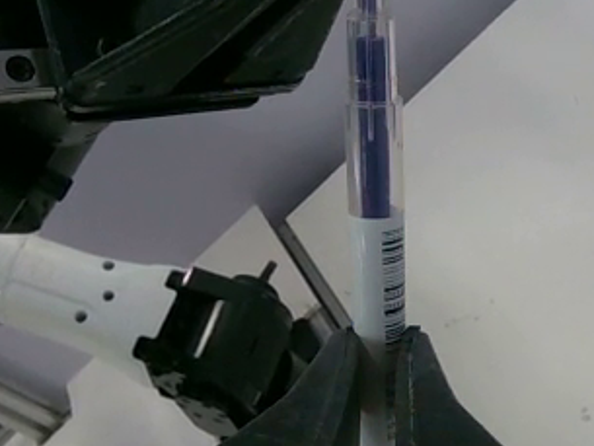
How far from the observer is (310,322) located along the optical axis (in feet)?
2.018

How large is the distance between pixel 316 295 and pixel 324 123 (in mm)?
205

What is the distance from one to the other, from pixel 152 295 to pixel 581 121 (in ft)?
1.097

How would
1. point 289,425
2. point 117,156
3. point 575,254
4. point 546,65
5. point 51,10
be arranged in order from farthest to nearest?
point 117,156 → point 546,65 → point 575,254 → point 51,10 → point 289,425

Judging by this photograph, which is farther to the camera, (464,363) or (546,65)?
(546,65)

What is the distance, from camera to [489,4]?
77.0 cm

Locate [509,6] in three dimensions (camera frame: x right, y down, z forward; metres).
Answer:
(0.204, -0.209, 0.722)

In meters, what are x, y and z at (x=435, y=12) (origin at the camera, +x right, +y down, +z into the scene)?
(0.138, -0.209, 0.757)

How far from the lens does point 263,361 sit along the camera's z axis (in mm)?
462

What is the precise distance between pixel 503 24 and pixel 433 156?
161 mm

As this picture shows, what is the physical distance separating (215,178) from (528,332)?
0.385 m

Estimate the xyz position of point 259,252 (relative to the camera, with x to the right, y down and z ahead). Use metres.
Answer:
(-0.033, 0.028, 0.727)

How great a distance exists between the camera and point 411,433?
0.093 m

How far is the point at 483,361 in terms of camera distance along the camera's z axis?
1.590 ft

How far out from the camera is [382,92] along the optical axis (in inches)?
5.07

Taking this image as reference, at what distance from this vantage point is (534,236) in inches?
20.50

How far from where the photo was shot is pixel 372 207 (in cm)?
13.3

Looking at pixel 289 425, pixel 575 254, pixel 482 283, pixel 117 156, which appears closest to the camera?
pixel 289 425

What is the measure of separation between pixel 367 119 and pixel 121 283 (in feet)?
1.202

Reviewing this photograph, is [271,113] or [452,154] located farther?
[271,113]

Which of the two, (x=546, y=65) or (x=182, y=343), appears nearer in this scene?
(x=182, y=343)

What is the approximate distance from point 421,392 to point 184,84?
0.097 meters

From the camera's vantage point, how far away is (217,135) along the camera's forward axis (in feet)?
2.450
